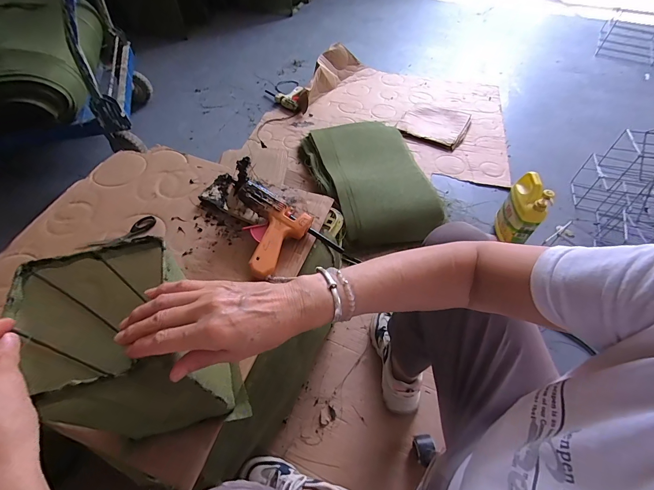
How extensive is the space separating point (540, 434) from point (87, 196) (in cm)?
88.8

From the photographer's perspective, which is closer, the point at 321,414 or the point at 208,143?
the point at 321,414

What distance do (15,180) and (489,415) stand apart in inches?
65.43

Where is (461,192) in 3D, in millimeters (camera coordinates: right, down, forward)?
(501, -197, 1209)

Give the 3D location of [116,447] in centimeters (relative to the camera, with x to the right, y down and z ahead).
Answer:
(-27.9, 26.9, 42.9)

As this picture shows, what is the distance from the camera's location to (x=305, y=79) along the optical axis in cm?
172.8

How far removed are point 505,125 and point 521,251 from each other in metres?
1.386

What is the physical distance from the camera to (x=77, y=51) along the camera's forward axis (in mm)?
951

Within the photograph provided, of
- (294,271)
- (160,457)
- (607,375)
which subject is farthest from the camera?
(294,271)

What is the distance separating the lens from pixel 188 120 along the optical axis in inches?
59.19

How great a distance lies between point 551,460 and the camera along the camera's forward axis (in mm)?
248

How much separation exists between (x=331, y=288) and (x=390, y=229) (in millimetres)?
760

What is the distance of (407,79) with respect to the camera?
1.699m

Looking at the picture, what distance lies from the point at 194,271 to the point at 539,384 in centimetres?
58.6

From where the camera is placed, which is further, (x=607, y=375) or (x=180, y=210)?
(x=180, y=210)

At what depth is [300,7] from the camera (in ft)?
7.712

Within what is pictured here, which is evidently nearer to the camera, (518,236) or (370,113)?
(518,236)

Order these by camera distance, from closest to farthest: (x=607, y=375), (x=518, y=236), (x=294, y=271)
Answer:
(x=607, y=375) → (x=294, y=271) → (x=518, y=236)

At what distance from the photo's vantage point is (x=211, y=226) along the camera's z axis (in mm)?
677

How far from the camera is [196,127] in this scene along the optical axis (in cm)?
147.9

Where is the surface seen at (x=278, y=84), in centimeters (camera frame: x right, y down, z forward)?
(-24.9, -83.2, 167.9)

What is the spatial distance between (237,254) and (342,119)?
1107 millimetres

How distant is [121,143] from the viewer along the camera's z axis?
1.203m
